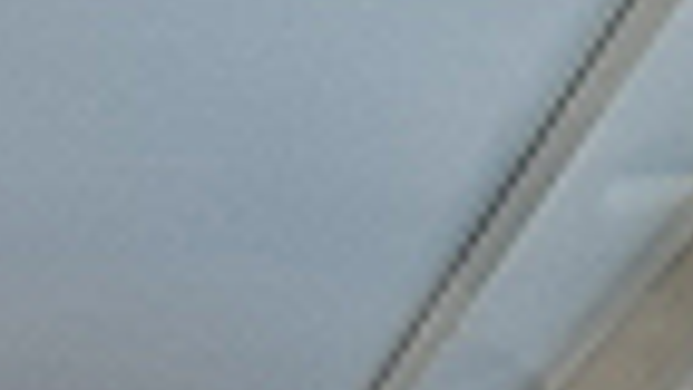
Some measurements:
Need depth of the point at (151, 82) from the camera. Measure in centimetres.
8.6 cm.
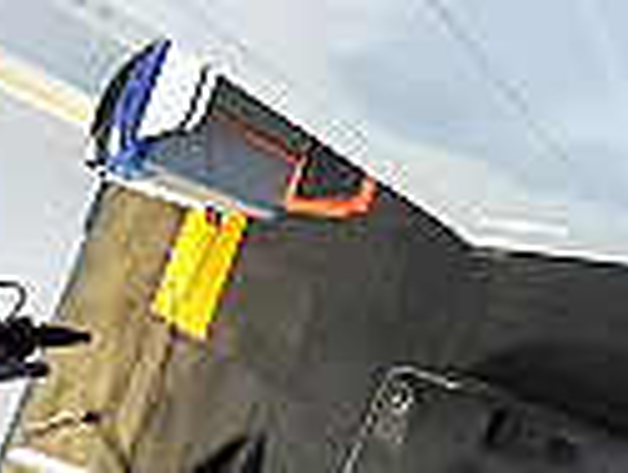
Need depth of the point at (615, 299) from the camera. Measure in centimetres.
90.4 cm.
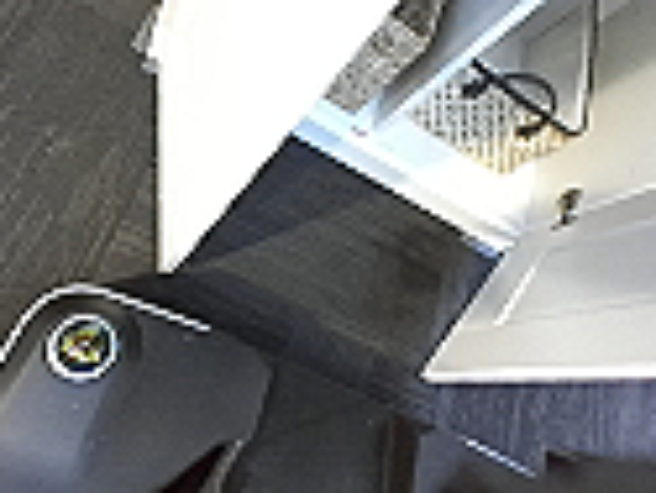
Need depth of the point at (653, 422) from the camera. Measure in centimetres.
119.4 cm.
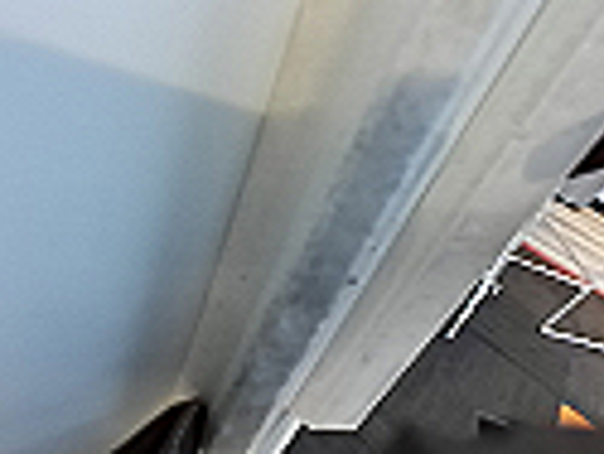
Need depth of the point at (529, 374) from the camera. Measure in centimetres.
169.6 cm.
